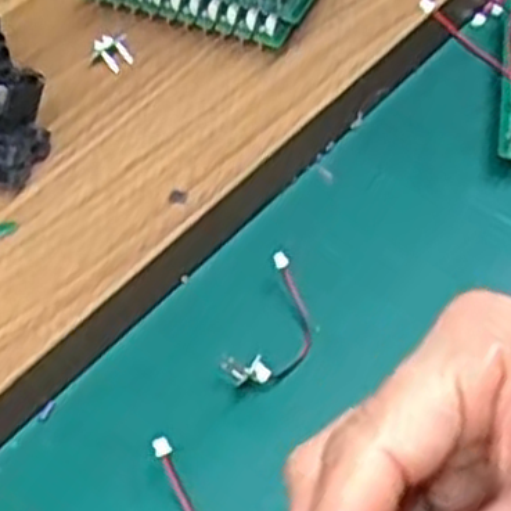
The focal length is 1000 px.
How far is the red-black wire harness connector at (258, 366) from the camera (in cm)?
31.9
